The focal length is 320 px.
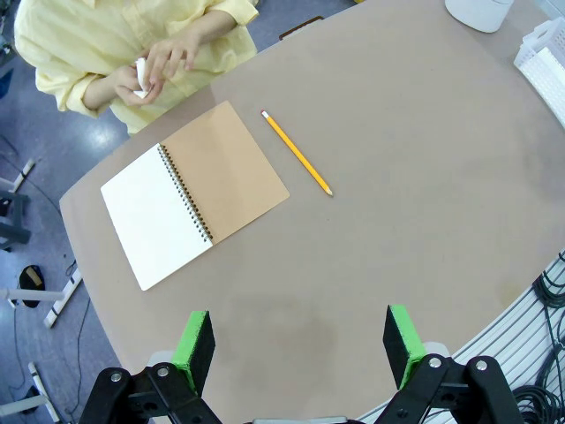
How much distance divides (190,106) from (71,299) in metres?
1.549

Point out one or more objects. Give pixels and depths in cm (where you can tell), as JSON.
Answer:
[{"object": "paper", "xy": [139, 72]}, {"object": "notebook", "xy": [192, 193], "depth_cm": 49.7}, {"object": "table", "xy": [415, 195], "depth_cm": 44.6}]

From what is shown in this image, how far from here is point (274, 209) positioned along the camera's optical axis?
474 millimetres

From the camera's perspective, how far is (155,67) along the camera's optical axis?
42.7 cm

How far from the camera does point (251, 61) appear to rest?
0.532m

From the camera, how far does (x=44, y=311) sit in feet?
4.959

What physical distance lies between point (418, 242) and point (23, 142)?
251.8 cm

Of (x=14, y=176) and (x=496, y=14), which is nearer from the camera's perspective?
(x=496, y=14)

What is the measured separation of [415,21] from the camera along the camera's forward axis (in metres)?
0.504

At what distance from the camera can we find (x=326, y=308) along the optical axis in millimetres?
435

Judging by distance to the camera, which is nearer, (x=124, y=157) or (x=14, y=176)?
(x=124, y=157)

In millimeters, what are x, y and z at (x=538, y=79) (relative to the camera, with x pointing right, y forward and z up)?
(500, 434, 265)

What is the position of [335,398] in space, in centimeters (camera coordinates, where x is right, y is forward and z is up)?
(7.9, 40.7, -26.6)

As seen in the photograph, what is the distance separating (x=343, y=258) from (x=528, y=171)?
0.355m

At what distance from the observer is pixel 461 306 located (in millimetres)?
405

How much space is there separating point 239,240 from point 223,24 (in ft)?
1.219

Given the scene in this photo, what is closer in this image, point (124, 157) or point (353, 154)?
point (353, 154)

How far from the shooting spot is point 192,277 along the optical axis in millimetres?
473
